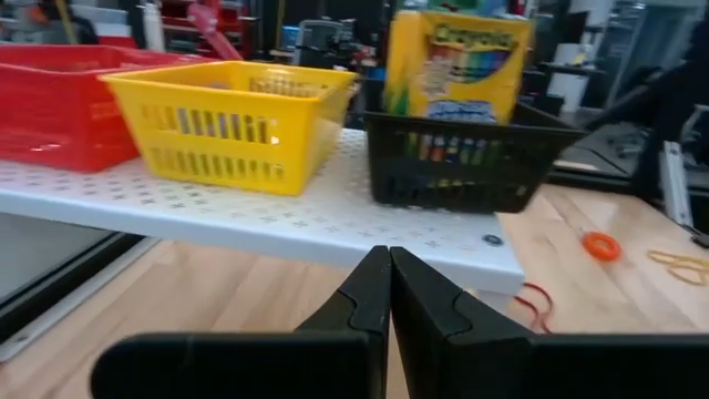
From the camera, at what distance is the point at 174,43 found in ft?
10.703

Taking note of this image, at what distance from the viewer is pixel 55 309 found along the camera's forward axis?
287 millimetres

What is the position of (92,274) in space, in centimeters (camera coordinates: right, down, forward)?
(-24.2, 6.5, 32.4)

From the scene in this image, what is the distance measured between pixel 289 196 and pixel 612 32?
4.915 metres

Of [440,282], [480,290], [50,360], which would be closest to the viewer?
[440,282]

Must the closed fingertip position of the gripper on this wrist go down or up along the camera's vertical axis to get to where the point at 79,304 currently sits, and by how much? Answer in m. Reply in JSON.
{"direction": "down", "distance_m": 0.065}

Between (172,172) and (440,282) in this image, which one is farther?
(172,172)

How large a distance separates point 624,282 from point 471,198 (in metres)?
0.333

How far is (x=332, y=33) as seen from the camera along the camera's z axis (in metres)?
2.536

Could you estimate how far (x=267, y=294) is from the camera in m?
0.332

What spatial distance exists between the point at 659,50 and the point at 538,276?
4921 millimetres

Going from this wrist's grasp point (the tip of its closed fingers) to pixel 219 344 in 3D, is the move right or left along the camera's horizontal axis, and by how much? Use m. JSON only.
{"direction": "left", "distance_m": 0.024}

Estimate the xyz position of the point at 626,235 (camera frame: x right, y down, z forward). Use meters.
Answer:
(0.391, 0.047, 0.516)

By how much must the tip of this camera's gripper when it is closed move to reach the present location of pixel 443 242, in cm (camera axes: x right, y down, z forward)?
(3.2, 0.0, 6.5)

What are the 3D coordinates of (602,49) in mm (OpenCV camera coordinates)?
(2681, -1683, 3891)

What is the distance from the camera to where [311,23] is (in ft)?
8.501

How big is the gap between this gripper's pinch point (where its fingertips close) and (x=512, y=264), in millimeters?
82

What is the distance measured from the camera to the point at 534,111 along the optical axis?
215mm

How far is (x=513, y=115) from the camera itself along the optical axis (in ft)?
0.778

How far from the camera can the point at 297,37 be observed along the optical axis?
2.593m

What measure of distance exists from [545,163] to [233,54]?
557mm

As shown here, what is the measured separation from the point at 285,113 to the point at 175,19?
380.0 centimetres

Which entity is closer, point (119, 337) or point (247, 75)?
point (119, 337)

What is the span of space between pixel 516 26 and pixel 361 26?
4488mm

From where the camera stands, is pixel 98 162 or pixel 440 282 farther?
pixel 98 162

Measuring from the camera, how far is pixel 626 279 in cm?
40.9

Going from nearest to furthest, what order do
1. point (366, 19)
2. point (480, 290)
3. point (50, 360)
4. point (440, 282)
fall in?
point (440, 282)
point (480, 290)
point (50, 360)
point (366, 19)
